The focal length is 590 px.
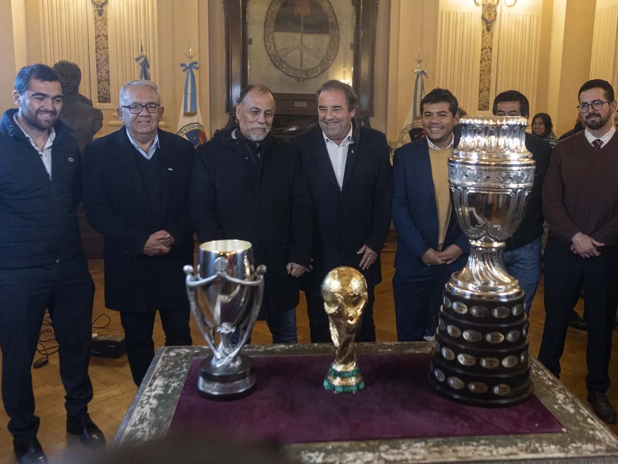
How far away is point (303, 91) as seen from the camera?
6.93 meters

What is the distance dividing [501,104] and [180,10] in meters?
4.60

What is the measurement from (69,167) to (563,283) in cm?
220

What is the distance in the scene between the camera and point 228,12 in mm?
6609

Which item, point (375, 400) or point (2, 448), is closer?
point (375, 400)

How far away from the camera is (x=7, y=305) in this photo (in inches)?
86.9

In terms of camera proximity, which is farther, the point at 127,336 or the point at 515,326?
the point at 127,336

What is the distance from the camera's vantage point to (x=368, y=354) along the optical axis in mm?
1678

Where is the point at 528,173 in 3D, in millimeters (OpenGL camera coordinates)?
(509, 136, -1355)

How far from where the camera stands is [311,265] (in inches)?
106

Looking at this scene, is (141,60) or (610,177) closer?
(610,177)

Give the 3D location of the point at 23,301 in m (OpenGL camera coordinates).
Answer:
(-1.07, -0.26, -2.21)

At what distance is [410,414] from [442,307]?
285mm

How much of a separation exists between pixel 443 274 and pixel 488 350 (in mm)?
1242

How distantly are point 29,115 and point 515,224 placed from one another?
1.77 meters

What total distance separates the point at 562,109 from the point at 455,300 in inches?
261

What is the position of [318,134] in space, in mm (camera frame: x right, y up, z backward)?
(43, 449, -2703)

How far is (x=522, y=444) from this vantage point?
3.95 feet

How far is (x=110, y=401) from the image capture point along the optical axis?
9.10 ft

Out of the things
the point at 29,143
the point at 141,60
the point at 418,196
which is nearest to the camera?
the point at 29,143

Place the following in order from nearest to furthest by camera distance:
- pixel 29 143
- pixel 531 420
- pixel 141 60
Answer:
pixel 531 420
pixel 29 143
pixel 141 60

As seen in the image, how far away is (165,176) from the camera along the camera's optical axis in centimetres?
247

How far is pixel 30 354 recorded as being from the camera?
229 centimetres
